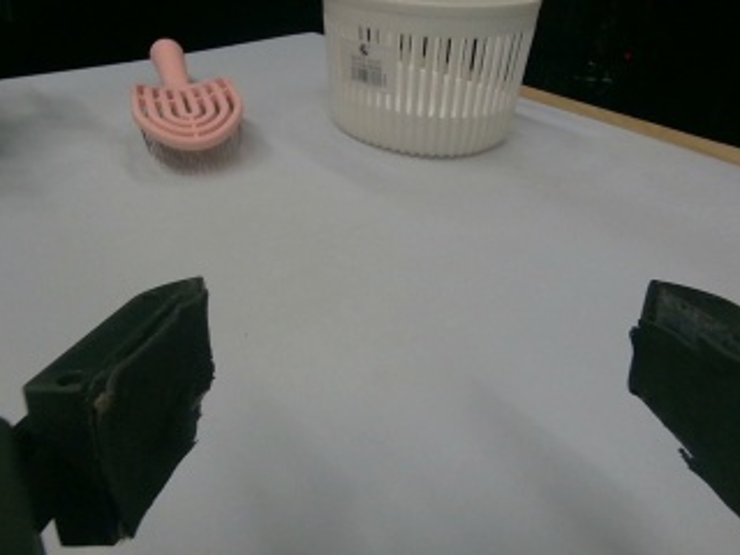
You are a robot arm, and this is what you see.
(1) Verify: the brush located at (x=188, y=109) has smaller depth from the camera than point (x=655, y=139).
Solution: Yes
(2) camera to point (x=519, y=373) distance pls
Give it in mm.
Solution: I'd say 206 mm.
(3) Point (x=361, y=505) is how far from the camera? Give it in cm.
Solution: That's 16.0 cm.
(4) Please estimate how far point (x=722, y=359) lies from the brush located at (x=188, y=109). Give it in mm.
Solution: Roughly 352 mm.
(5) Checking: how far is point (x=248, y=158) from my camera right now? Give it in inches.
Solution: Its depth is about 14.2 in.
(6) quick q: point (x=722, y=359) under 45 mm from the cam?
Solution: No
